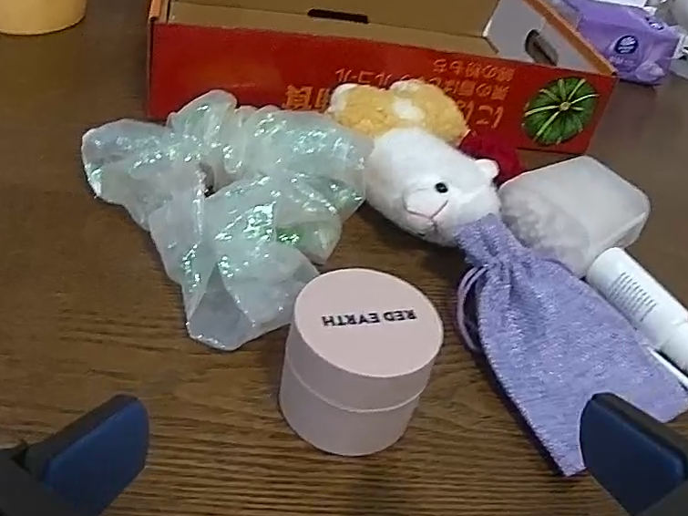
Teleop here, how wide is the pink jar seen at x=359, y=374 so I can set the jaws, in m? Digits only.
0.053
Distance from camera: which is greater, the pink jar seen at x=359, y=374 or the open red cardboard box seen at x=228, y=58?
open red cardboard box
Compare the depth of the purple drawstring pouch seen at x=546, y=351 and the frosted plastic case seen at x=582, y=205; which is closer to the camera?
purple drawstring pouch
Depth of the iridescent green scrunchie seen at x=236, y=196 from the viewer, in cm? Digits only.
30.1
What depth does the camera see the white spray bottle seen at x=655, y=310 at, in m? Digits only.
0.336
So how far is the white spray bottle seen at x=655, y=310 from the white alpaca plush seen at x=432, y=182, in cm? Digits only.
13.7
